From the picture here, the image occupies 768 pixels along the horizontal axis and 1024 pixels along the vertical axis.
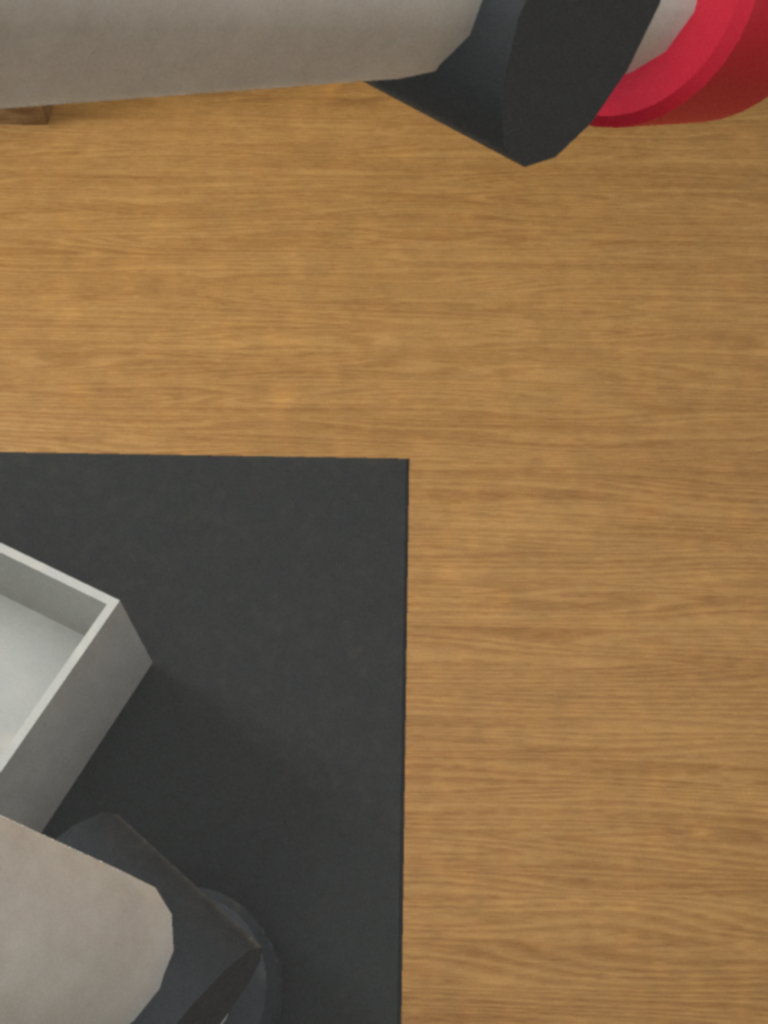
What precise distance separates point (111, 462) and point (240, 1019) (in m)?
0.313

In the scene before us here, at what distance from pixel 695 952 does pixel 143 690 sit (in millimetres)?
1073

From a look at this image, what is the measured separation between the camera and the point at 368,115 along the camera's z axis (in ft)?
7.074

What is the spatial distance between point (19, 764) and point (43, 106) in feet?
6.525

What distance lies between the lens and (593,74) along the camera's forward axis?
0.217 meters

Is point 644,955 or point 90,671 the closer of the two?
point 90,671

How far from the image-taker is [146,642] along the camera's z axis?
1.783 ft

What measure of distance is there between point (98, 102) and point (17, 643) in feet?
6.348

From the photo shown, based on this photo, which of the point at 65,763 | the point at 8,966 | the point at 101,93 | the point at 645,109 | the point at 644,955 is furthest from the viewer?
the point at 644,955

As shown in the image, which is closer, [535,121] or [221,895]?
[535,121]

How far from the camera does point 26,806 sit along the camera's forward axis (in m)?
0.468

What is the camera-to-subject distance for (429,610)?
5.188ft

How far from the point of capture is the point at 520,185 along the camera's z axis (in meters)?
2.048

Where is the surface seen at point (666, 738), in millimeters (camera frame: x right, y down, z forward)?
(404, 324, 1477)

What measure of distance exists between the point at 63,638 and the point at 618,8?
0.431 m

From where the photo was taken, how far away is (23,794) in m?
0.461

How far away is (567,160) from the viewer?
208.3 cm

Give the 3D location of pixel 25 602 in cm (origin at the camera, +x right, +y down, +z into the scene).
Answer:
(-18.9, 4.8, 54.3)

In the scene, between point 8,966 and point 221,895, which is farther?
point 221,895

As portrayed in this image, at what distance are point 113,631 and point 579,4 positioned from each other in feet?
1.187

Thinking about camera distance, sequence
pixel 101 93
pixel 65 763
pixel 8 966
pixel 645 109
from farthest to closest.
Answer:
1. pixel 65 763
2. pixel 645 109
3. pixel 8 966
4. pixel 101 93

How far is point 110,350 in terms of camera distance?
6.049 ft

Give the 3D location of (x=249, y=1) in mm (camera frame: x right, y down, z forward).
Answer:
(-17, -63, 127)
